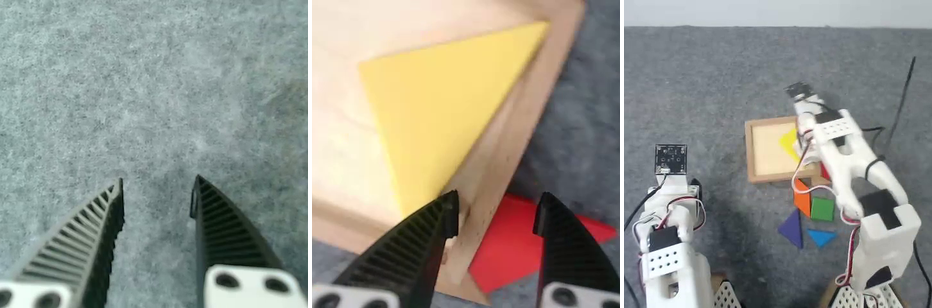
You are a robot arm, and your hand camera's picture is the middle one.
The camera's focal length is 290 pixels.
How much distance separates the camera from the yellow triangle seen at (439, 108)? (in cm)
I'd say 11.5 centimetres.
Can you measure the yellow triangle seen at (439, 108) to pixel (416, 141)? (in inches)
About 0.7 inches, straight-line.
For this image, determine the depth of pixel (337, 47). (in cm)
It's 11.1 centimetres away.
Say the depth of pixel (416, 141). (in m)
Looks like 0.119 metres.
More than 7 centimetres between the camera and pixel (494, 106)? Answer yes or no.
Yes.
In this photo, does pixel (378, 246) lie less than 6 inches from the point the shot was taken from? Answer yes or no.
Yes.
